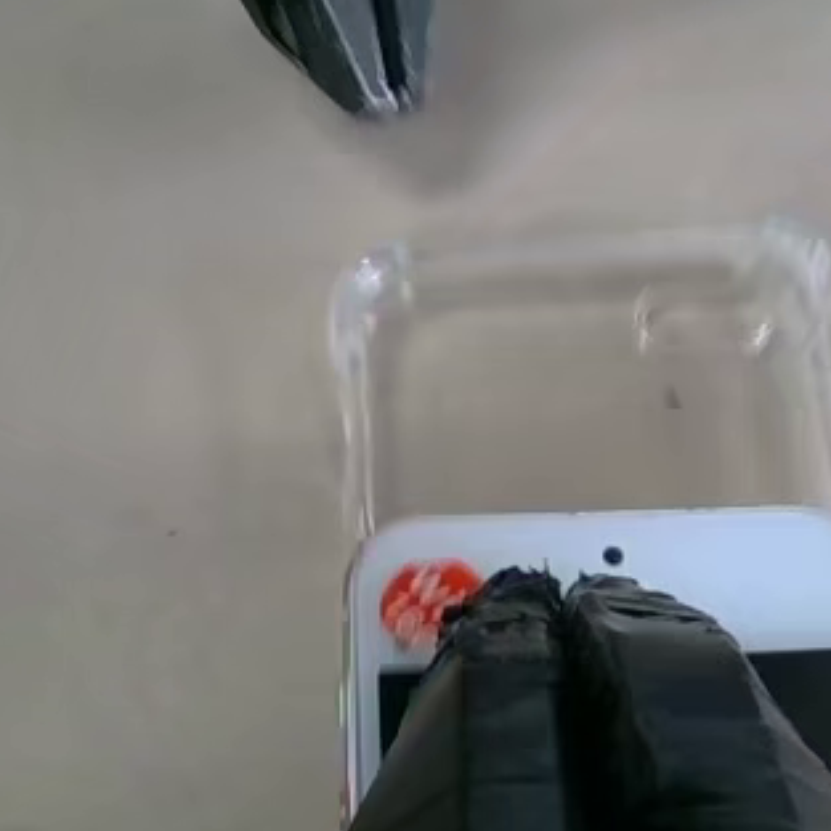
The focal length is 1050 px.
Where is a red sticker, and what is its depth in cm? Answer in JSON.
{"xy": [426, 598], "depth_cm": 10.6}
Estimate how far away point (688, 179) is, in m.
0.133
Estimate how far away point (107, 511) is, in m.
0.123
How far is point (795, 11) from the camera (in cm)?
14.0
